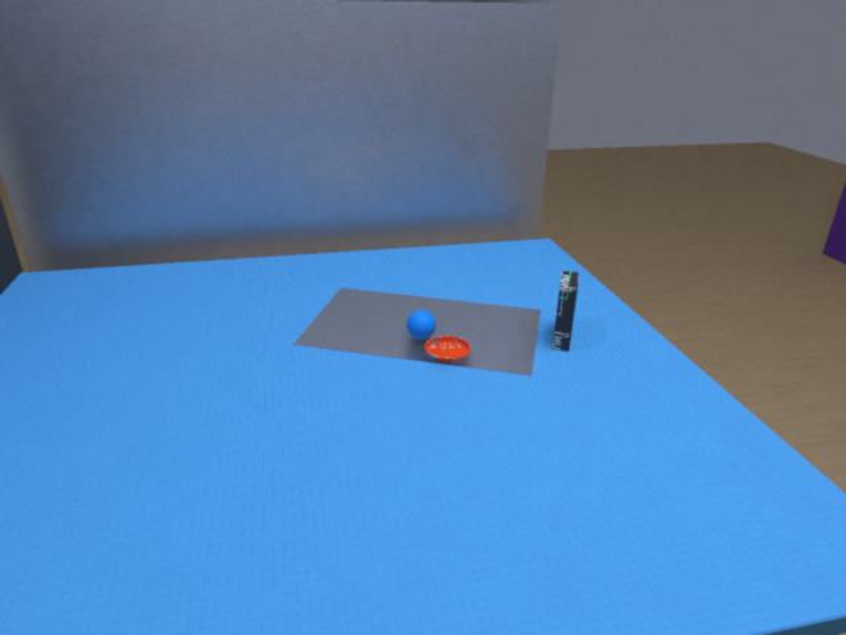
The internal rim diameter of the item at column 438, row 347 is 69 millimeters.
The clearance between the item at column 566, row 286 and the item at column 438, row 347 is 134 millimeters.
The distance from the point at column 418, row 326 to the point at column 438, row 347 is 47 millimeters.
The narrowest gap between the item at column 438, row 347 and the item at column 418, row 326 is 9 millimeters.
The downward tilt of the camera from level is 27°.
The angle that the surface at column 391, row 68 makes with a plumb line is 0°.
